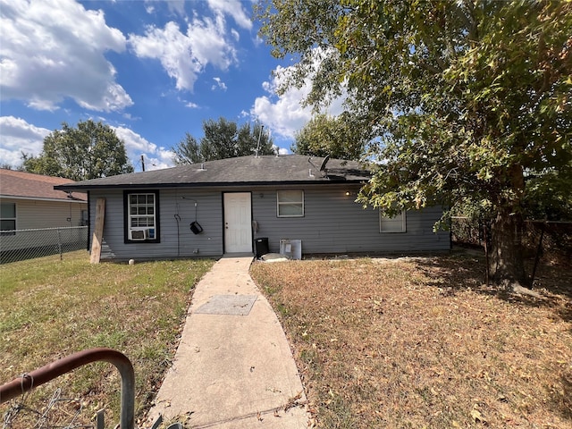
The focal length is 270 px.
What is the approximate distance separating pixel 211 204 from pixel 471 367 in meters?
8.03

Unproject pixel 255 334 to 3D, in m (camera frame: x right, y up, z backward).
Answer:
(-0.41, -1.61, -3.63)

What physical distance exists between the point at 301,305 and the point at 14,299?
17.6 ft

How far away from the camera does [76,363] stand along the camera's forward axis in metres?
1.21

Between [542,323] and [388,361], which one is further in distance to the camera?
[542,323]

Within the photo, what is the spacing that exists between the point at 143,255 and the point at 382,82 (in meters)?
8.81

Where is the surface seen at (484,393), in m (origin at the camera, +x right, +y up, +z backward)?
(1.81, -1.63, -2.47)

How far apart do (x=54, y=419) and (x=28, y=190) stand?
1508cm

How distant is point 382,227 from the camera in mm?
9672

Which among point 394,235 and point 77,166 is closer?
point 394,235

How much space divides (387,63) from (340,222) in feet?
19.5

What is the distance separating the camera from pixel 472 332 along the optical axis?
357 centimetres

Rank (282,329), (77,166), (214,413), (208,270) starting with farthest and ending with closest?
(77,166) > (208,270) > (282,329) > (214,413)

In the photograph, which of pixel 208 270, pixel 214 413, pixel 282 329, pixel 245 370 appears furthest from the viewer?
pixel 208 270

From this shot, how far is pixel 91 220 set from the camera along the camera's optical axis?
30.9 feet

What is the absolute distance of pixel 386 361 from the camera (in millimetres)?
2967

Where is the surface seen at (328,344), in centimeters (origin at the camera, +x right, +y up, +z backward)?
(52, -159, -331)

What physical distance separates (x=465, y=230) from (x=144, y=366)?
11.9m

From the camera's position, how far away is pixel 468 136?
4230 mm

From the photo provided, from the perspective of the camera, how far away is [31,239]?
12.5 m

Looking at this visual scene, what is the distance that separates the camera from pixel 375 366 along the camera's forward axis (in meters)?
2.88

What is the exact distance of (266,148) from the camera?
2623 centimetres

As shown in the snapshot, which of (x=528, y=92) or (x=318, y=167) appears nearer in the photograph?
(x=528, y=92)
